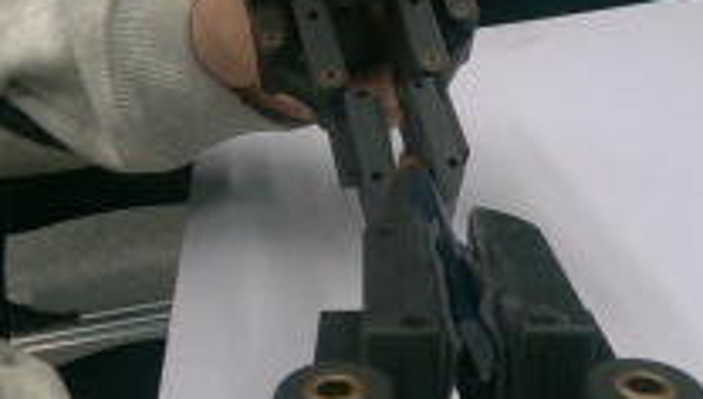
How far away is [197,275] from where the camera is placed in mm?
321

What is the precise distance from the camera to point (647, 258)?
29.0 centimetres

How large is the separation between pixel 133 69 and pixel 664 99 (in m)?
0.288

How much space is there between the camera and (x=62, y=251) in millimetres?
1589

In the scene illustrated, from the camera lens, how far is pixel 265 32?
9.04 inches

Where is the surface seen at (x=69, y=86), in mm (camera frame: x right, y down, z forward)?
(-125, -50, 333)

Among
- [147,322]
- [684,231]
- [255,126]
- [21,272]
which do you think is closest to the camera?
[684,231]

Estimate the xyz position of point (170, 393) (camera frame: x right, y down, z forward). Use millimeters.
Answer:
(-64, 69, 260)

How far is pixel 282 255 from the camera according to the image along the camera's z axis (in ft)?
1.069

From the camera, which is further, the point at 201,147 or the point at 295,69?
the point at 201,147

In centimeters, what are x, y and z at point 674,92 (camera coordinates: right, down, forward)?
(18.8, -6.2, 42.1)

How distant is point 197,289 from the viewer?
31.3cm

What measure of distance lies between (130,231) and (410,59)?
1503 mm

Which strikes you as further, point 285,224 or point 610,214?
point 285,224

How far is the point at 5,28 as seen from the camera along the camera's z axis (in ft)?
1.112

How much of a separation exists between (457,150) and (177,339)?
148 millimetres

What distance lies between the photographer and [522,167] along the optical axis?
1.202 feet

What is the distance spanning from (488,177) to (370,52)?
130 mm

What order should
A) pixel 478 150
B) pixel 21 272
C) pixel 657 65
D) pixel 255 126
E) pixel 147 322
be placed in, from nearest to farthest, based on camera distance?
pixel 255 126 → pixel 478 150 → pixel 657 65 → pixel 147 322 → pixel 21 272

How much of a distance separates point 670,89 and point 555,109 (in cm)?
7.1

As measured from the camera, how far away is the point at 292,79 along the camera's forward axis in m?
0.225

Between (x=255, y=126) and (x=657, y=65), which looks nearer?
(x=255, y=126)

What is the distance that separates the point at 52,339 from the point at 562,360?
1417mm
